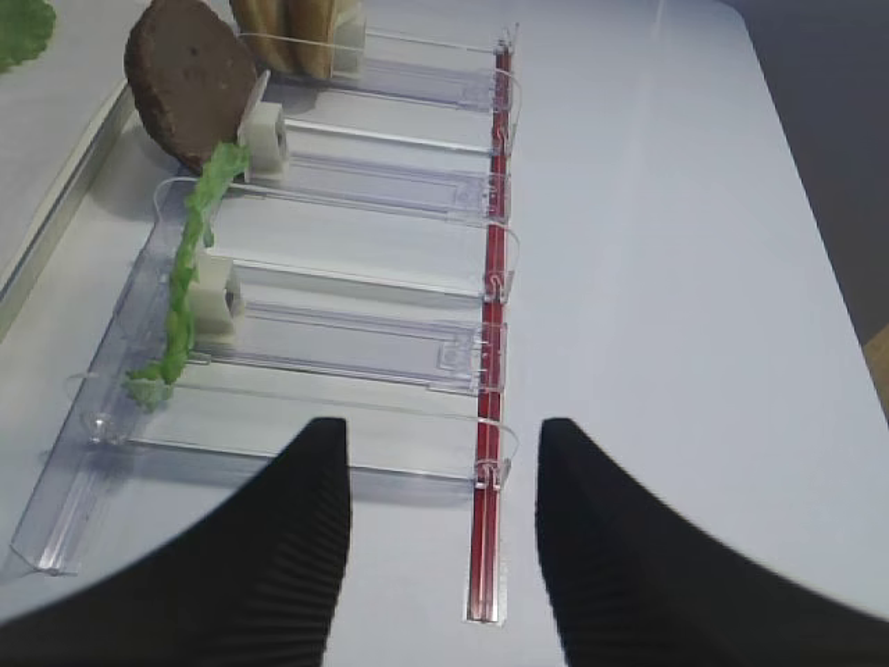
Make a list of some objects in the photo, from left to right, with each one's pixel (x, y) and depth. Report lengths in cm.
green lettuce strip: [150, 385]; 25.1 cm
brown patty: [192, 81]; 34.7 cm
bread bun slice: [313, 21]; 39.3 cm
clear acrylic rack: [370, 281]; 36.1 cm

